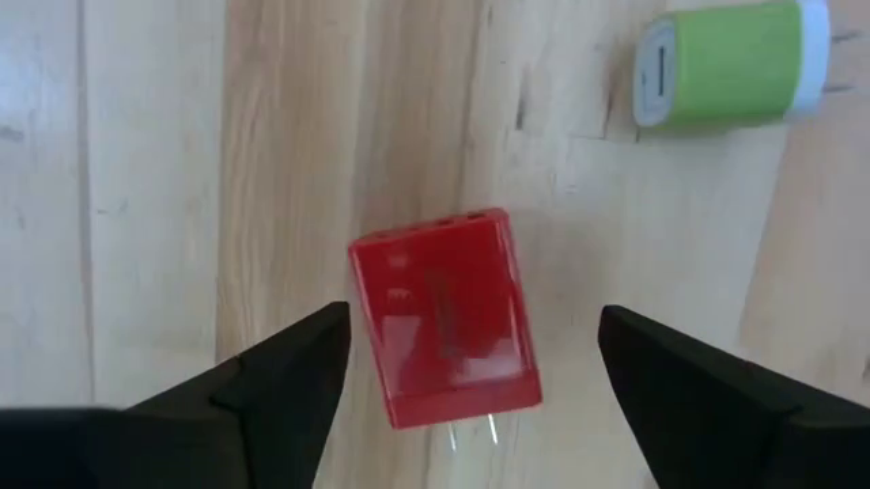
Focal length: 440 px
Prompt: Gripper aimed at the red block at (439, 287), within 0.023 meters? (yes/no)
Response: Yes.

